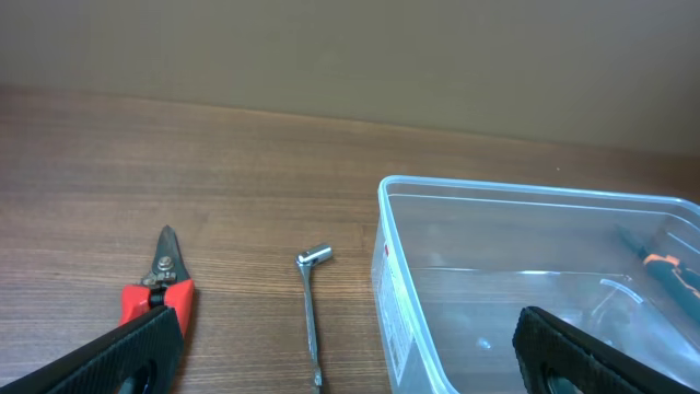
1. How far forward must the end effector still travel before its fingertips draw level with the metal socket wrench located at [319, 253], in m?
0.201 m
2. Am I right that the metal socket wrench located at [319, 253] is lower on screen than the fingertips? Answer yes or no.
no
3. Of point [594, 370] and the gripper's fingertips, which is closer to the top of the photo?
the gripper's fingertips
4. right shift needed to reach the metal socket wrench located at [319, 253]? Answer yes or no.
no
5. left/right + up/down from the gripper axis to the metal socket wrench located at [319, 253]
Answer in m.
left by 0.028 m, down by 0.117 m
